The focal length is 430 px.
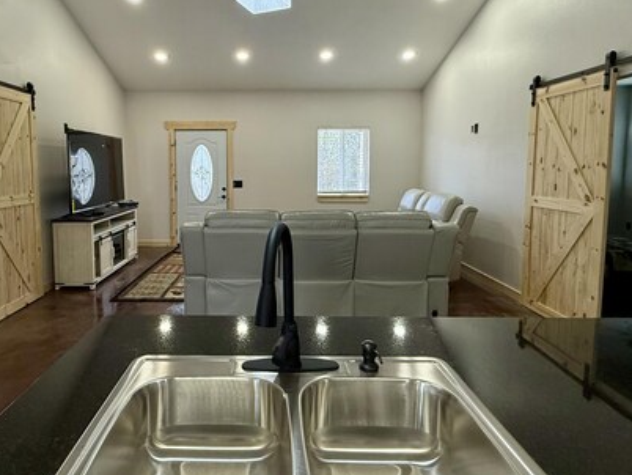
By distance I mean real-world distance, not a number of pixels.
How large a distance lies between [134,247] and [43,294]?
174 centimetres

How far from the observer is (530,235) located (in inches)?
174

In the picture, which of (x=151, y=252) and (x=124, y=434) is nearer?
(x=124, y=434)

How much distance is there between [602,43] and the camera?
11.3 feet

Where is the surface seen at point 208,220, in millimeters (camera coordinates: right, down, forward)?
(-826, -133, 3160)

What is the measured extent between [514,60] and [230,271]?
3.66m

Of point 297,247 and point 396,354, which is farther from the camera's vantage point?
point 297,247

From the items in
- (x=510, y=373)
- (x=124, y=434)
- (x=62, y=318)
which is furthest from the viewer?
(x=62, y=318)

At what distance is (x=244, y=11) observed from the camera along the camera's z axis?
4963 millimetres

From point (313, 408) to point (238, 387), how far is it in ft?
0.61

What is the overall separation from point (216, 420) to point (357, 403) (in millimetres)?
346

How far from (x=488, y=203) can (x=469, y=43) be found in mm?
2090

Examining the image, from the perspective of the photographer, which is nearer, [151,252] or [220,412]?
[220,412]

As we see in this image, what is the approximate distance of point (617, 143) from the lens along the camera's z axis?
5.78 m

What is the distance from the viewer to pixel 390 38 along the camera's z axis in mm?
5715

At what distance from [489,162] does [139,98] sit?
5.51 meters

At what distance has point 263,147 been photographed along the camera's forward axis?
7272 millimetres

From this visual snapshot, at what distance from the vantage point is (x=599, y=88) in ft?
11.4

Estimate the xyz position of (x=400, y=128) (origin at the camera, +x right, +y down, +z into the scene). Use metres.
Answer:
(1.41, -1.92, 7.49)

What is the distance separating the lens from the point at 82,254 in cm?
453

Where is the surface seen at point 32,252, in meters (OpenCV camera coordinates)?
(-2.93, 0.15, 4.14)

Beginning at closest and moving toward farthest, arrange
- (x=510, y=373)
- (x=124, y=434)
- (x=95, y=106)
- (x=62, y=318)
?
1. (x=124, y=434)
2. (x=510, y=373)
3. (x=62, y=318)
4. (x=95, y=106)

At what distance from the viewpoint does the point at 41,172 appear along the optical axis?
4369mm
